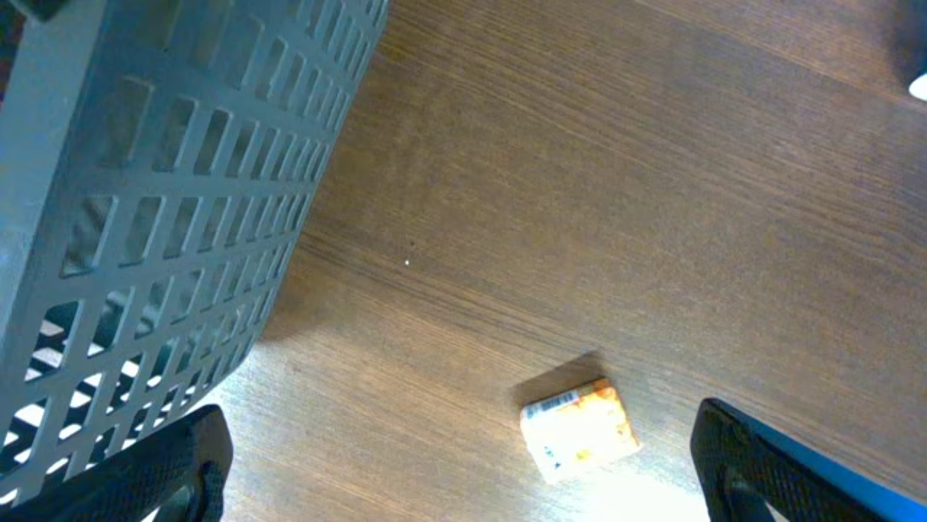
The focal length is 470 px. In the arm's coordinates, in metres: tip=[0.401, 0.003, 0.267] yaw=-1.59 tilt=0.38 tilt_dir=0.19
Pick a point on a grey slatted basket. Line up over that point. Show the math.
Grey slatted basket: at (178, 102)
Spot straight below the gripper: (493, 277)
Gap right in the picture ≈ -0.100 m
Gap up in the picture ≈ 0.081 m
Picture right, in the arm's axes = (cos(yaw), sin(yaw)) = (cos(-1.59), sin(-1.59)) = (-0.019, -1.000)
Picture up, in the arm's axes = (-sin(yaw), cos(yaw)) = (1.000, -0.019)
Move = gap right × picture right + gap up × picture up = -0.100 × (-0.019, -1.000) + 0.081 × (1.000, -0.019) = (0.083, 0.098) m
Target = tip + move = (0.401, 0.003) + (0.083, 0.098) = (0.484, 0.101) m
Distance to move = √(0.083² + 0.098²) = 0.128 m
Lined up before the move (within 0.02 m)? 0.128 ≥ 0.02, so no
